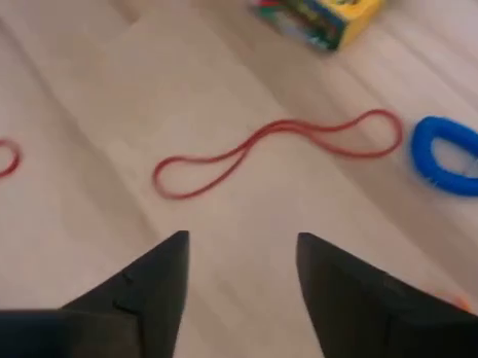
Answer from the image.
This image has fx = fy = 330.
Question: Given the gripper's current pointing direction, how far ahead of the fingertips is the flat-lying yellow-and-green crayon box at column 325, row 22?
Answer: The flat-lying yellow-and-green crayon box is 5.3 inches ahead.

Question: To aim at the flat-lying yellow-and-green crayon box, where should the TCP go, across and up or down?
Answer: I'd say 2.2 inches right and 3.1 inches up.

